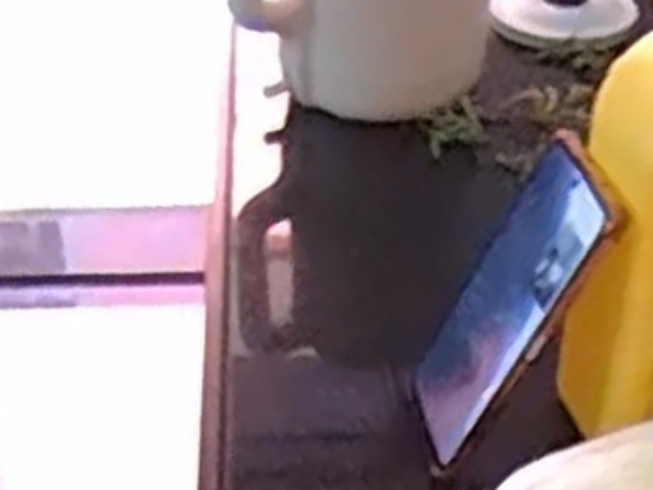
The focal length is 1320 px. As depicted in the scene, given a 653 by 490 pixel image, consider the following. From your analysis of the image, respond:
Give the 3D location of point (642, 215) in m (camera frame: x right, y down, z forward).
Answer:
(0.133, -0.013, 0.559)

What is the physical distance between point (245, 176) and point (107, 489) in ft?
4.254

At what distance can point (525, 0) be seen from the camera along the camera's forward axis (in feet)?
3.489

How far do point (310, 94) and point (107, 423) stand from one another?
130.9 cm

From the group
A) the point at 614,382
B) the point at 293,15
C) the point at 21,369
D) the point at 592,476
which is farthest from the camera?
the point at 21,369

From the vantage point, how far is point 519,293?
612mm

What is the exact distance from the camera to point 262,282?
1.021 m

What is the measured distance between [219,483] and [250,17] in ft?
1.228

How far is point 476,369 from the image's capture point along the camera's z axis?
0.625 meters

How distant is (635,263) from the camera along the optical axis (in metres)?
0.573

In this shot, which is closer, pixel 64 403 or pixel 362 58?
pixel 362 58

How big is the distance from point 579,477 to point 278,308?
1.653 ft

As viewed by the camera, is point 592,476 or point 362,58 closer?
point 592,476

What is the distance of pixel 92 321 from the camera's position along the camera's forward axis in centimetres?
205.3

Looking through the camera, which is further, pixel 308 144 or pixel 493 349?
pixel 308 144

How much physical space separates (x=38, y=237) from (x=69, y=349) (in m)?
0.796

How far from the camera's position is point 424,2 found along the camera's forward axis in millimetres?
896

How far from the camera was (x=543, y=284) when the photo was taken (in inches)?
23.36

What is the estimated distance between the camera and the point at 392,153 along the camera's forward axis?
973 mm

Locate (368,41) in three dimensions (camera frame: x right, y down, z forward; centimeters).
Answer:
(2.9, -13.9, 90.2)

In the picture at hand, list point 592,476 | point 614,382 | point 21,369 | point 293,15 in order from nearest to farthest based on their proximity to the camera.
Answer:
point 592,476 < point 614,382 < point 293,15 < point 21,369

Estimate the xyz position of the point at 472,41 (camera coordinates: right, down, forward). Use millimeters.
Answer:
(102, -142, 923)

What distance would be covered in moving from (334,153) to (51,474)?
1.297m
